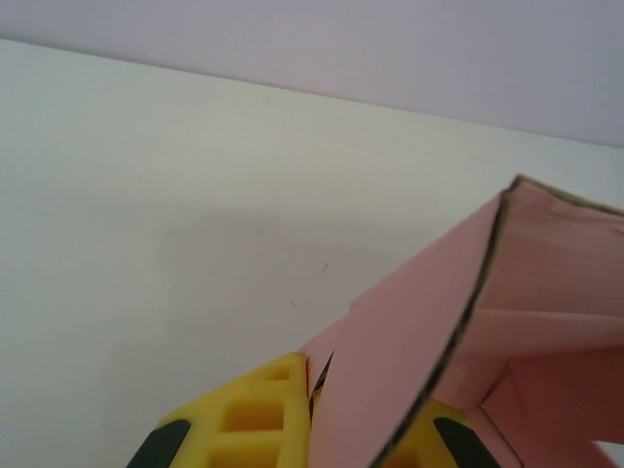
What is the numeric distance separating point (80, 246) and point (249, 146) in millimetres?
147

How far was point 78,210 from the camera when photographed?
224 mm

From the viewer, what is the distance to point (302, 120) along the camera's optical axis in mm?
354

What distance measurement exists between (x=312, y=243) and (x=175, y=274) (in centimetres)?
9.1

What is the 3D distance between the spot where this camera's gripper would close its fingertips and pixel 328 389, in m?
0.021

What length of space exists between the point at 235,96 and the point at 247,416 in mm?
325

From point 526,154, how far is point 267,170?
1.070 feet

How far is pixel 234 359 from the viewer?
0.637 feet

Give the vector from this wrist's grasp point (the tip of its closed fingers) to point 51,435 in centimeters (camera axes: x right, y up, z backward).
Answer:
(-10.6, -4.7, -6.0)

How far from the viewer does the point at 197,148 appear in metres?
0.289

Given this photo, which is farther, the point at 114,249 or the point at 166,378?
the point at 114,249

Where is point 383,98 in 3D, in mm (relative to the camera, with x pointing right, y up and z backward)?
(84, 150, -425)

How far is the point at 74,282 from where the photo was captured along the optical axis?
0.644ft

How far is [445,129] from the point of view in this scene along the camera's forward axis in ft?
1.399

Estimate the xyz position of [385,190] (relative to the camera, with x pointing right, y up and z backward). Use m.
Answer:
(0.065, 0.036, -0.321)

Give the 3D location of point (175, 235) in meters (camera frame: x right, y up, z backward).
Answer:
(-0.081, -0.001, -0.232)

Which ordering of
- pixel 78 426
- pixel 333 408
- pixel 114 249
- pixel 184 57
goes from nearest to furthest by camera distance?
pixel 333 408 → pixel 78 426 → pixel 114 249 → pixel 184 57

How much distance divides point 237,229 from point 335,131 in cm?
16.2

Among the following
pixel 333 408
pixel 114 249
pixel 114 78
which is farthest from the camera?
pixel 114 78

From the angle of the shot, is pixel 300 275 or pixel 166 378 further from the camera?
pixel 300 275

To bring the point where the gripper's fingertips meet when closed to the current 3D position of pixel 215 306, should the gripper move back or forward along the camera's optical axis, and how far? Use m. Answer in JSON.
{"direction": "forward", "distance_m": 0.117}

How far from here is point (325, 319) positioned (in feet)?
0.737

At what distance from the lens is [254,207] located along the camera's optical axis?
0.873 ft

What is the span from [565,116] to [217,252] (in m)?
0.485

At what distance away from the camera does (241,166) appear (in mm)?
289

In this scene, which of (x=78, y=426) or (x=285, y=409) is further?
(x=78, y=426)

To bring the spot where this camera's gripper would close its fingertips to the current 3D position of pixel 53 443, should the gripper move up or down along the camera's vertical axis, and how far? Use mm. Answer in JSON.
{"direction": "down", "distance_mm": 49}
